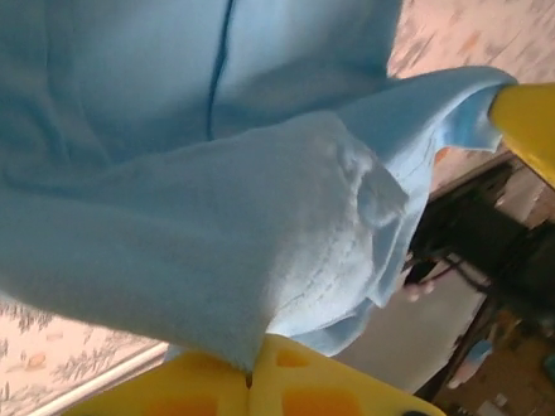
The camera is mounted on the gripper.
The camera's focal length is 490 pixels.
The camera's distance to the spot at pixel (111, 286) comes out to 3.8 inches.
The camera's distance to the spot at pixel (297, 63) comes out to 8.7 inches.
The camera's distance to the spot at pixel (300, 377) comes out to 3.0 inches.
